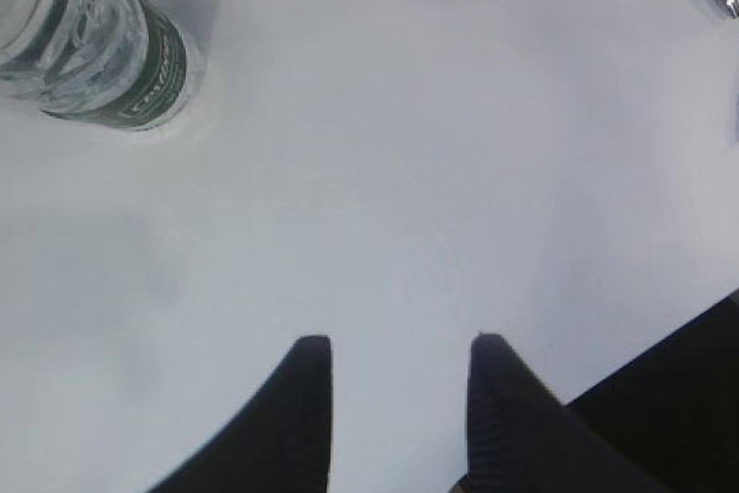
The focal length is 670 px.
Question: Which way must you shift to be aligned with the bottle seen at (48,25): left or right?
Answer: Left

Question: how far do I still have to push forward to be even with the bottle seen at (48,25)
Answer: 4.6 inches

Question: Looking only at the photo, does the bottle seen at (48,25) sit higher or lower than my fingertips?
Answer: Higher

